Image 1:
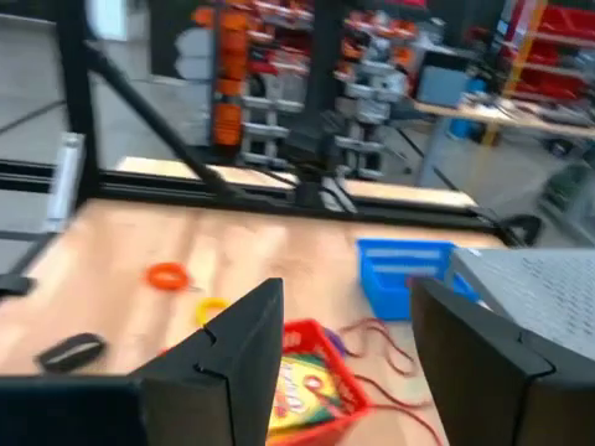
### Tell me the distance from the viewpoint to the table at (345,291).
0.53 metres

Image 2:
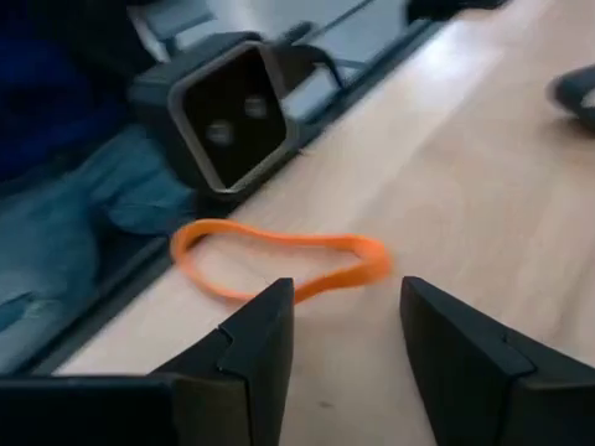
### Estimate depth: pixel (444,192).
0.13 metres

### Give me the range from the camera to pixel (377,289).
0.11 metres

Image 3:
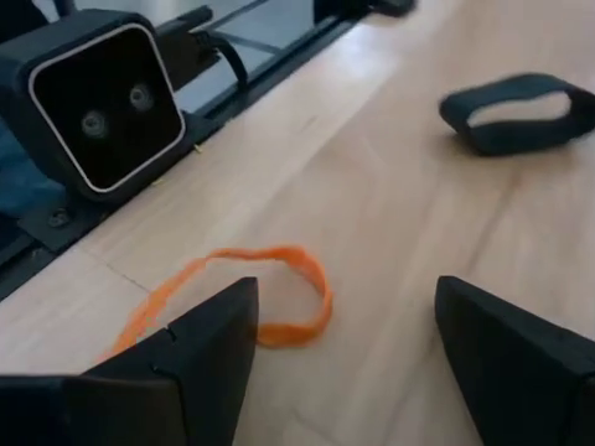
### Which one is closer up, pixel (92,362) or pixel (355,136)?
Pixel (92,362)

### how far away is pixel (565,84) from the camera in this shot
0.15 metres

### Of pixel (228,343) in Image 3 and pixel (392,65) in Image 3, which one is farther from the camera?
Pixel (392,65) in Image 3

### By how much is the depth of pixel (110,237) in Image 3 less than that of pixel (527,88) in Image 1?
3.52 metres

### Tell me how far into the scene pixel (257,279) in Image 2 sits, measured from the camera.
0.13 metres

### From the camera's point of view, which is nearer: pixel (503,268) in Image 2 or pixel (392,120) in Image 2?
Pixel (503,268) in Image 2

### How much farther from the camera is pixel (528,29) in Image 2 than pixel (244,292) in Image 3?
0.10 metres

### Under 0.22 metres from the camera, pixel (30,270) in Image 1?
No

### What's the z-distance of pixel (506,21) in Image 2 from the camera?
0.20 metres

